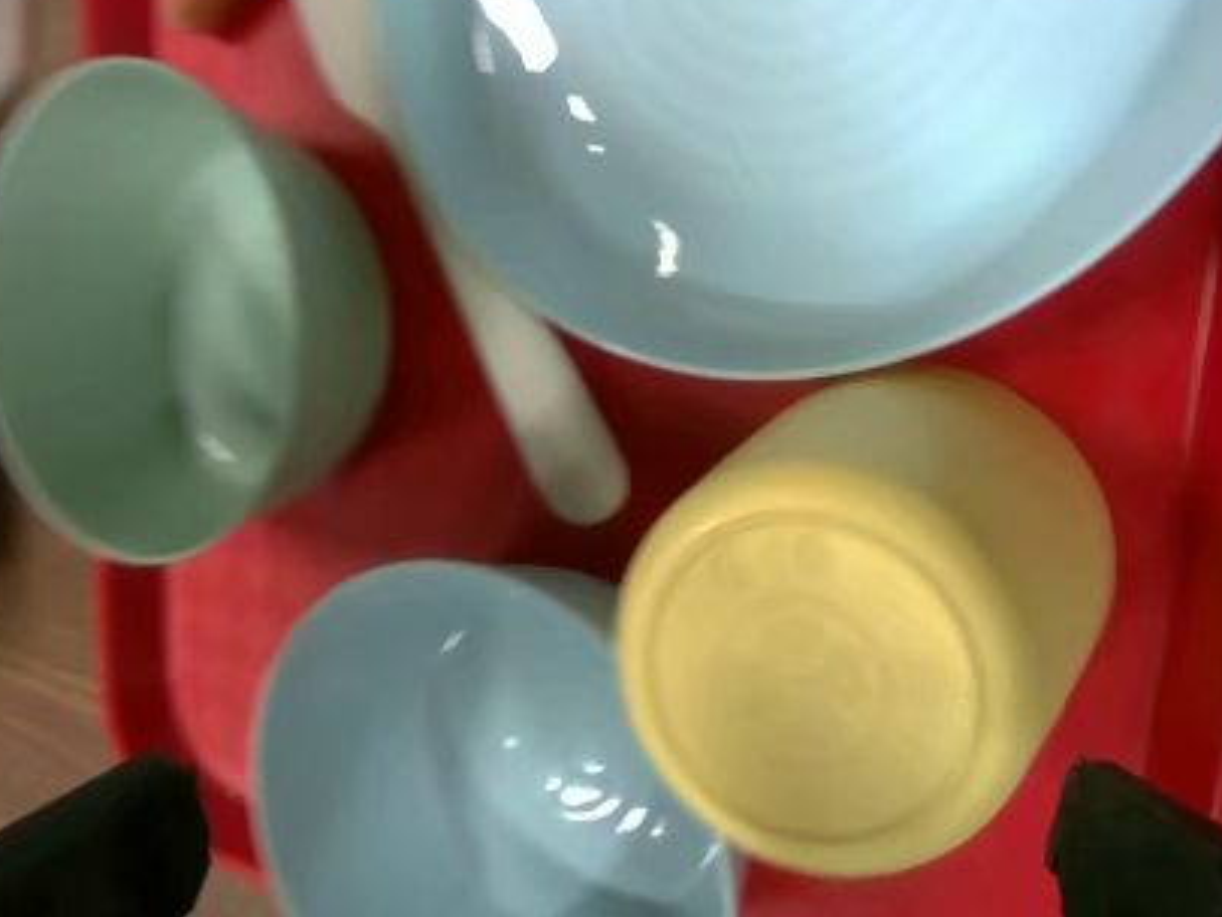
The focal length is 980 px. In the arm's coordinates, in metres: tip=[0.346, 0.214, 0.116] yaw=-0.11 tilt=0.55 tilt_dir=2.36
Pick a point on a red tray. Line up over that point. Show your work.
Red tray: pixel (1163, 357)
Going straight down, the gripper lands at: (744, 687)
Gap right in the picture ≈ 0.051 m
Gap up in the picture ≈ 0.044 m
Picture right, in the arm's axes = (cos(yaw), sin(yaw)) = (cos(-0.11), sin(-0.11)) = (0.994, -0.110)
Picture up, in the arm's axes = (-sin(yaw), cos(yaw)) = (0.110, 0.994)
Move = gap right * picture right + gap up * picture up = 0.051 * (0.994, -0.110) + 0.044 * (0.110, 0.994) = (0.056, 0.038) m
Goal = tip + move = (0.346, 0.214) + (0.056, 0.038) = (0.402, 0.252) m
Distance to move = sqrt(0.056^2 + 0.038^2) = 0.068 m
Lined up already (within 0.02 m)? 0.068 >= 0.02, so no
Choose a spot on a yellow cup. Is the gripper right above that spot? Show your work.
Yellow cup: pixel (867, 586)
Going straight down, the gripper lands at: (744, 687)
Gap right in the picture ≈ 0.016 m
Gap up in the picture ≈ 0.015 m
Picture right, in the arm's axes = (cos(yaw), sin(yaw)) = (cos(-0.11), sin(-0.11)) = (0.994, -0.110)
Picture up, in the arm's axes = (-sin(yaw), cos(yaw)) = (0.110, 0.994)
Move = gap right * picture right + gap up * picture up = 0.016 * (0.994, -0.110) + 0.015 * (0.110, 0.994) = (0.018, 0.013) m
Goal = tip + move = (0.346, 0.214) + (0.018, 0.013) = (0.364, 0.227) m
Distance to move = sqrt(0.018^2 + 0.013^2) = 0.022 m
Lined up (within 0.02 m)? 0.022 >= 0.02, so no
